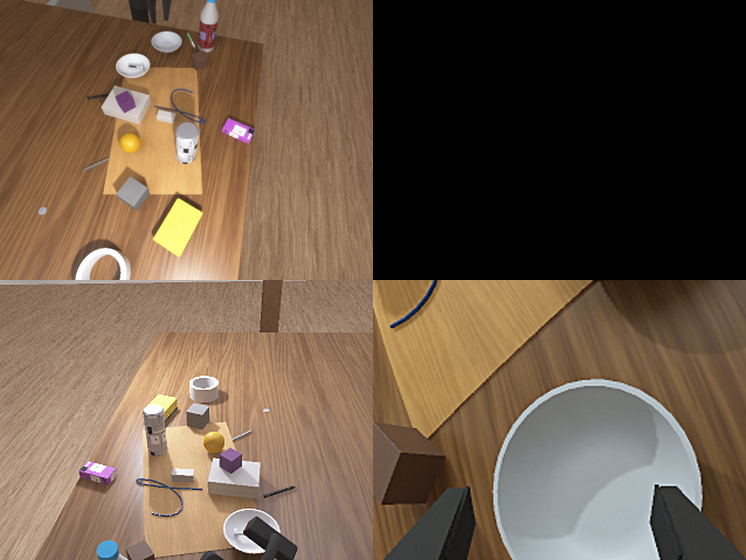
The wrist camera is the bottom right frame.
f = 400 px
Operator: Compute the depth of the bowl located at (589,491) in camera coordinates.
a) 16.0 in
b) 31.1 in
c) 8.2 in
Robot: c
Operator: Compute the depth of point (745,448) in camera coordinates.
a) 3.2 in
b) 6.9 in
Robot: b
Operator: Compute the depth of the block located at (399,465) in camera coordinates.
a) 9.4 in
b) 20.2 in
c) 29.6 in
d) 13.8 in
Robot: a
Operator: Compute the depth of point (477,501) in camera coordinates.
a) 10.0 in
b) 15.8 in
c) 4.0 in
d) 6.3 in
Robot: a
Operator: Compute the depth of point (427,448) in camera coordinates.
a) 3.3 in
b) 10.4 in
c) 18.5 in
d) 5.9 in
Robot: b
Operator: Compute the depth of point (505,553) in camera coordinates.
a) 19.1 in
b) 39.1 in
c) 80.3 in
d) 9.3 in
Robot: d
